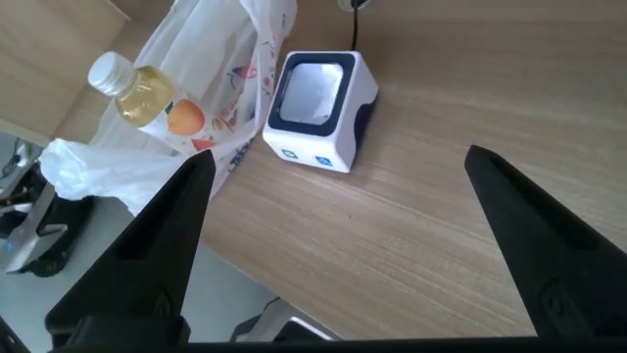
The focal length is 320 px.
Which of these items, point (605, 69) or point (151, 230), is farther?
point (605, 69)

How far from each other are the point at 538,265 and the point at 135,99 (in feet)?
1.144

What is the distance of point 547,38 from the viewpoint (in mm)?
325

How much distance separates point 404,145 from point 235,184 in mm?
202

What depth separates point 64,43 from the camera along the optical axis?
2.155ft

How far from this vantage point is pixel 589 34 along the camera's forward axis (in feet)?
1.017

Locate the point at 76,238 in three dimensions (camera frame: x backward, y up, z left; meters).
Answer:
(-1.581, -0.316, 1.180)

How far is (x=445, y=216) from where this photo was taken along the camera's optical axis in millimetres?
287

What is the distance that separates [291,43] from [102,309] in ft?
1.492

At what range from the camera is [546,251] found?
0.259 ft

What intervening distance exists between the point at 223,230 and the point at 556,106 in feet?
1.180

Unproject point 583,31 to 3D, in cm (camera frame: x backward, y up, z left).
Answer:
(-31.3, 14.2, -26.7)

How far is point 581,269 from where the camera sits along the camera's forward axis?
0.228ft

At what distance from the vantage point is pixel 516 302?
0.806 feet

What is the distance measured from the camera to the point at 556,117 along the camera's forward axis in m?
0.289

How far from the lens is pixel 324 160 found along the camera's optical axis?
0.329 m

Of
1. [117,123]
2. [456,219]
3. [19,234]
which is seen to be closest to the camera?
[456,219]

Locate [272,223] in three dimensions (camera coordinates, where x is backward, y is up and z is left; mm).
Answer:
(-348, -52, 44)

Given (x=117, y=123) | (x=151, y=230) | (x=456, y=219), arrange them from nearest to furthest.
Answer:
(x=151, y=230), (x=456, y=219), (x=117, y=123)

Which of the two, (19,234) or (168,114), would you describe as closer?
(168,114)

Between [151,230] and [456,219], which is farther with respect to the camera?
[456,219]

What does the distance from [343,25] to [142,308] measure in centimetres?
44.7

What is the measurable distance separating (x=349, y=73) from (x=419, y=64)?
109mm
